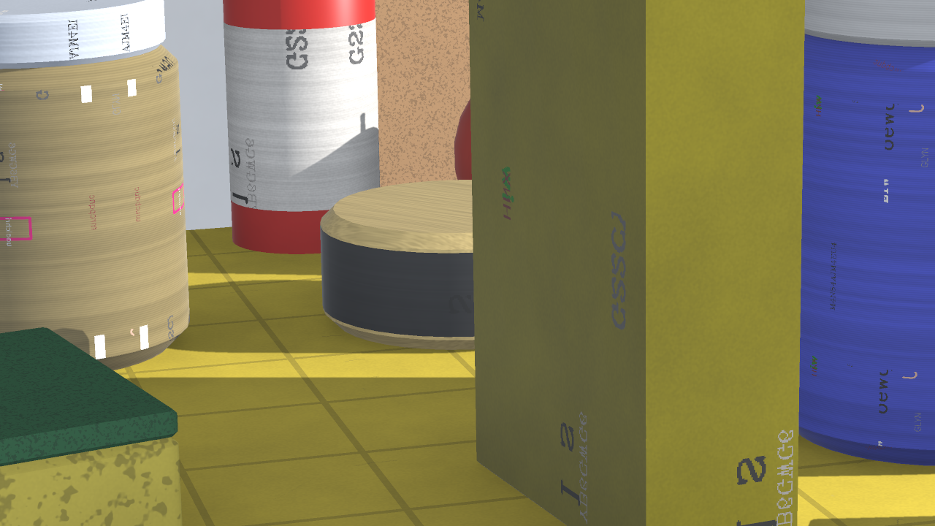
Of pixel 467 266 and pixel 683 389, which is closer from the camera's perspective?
pixel 683 389

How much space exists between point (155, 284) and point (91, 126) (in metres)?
0.052

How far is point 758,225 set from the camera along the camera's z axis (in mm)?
525

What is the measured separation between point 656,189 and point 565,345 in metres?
0.059

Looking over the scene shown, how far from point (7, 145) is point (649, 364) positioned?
9.11 inches

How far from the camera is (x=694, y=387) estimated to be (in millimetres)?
527

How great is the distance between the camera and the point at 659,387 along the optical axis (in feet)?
1.718

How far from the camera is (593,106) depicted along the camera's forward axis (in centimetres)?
53.1

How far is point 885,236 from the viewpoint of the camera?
0.593 metres

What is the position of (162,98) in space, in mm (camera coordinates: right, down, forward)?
(-87, -47, 700)

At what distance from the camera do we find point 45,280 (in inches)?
26.96

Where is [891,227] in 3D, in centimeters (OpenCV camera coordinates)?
(10.2, -0.9, 59.2)

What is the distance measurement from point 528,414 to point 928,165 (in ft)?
0.367

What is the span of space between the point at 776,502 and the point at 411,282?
0.197m

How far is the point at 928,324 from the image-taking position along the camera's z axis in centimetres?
59.4

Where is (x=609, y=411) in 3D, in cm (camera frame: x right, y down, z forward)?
(3.1, 3.3, 54.0)

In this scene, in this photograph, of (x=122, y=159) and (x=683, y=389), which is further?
(x=122, y=159)

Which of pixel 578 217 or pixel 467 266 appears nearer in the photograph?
pixel 578 217

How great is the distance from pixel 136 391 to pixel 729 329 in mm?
138

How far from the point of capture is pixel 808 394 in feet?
2.025

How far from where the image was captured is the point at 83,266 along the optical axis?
687 millimetres
